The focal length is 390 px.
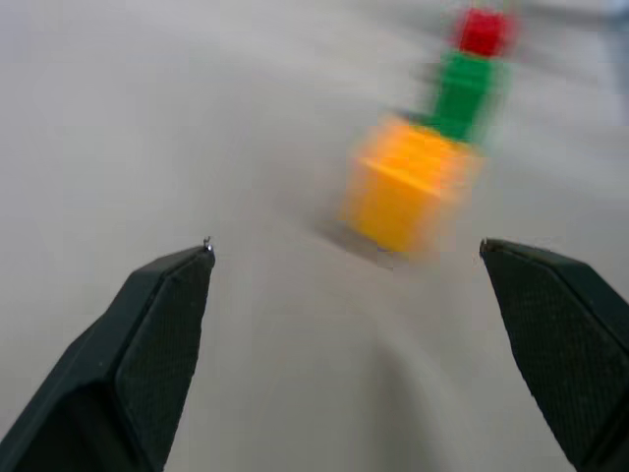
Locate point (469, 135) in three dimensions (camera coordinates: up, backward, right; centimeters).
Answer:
(5.4, -20.4, 8.2)

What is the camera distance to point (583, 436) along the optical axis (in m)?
0.065

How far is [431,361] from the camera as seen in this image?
0.423 ft

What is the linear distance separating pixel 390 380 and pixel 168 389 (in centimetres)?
7.8

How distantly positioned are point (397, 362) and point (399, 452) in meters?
0.028

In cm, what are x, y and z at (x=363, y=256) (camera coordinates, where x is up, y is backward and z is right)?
(-0.8, -16.0, 2.0)

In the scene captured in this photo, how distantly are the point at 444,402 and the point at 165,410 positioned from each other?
87 mm

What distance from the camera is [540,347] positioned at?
0.076 metres

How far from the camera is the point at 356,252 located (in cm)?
16.2

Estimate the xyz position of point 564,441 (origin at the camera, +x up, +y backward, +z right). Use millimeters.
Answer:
(-37, -70, 46)

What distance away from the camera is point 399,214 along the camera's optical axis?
14.9 centimetres

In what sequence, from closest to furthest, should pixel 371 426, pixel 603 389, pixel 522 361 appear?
pixel 603 389
pixel 522 361
pixel 371 426

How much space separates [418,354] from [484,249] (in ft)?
0.155

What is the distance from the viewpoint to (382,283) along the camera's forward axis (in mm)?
151

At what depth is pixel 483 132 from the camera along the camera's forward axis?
9.03 inches

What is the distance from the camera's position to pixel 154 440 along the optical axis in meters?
0.065

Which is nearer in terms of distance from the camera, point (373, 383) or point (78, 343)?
point (78, 343)

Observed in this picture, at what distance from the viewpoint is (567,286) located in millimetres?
69

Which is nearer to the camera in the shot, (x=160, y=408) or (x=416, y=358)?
(x=160, y=408)

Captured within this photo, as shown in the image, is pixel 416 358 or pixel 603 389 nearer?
pixel 603 389

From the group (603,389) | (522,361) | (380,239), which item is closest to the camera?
(603,389)

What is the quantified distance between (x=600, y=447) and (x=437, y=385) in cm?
6.4
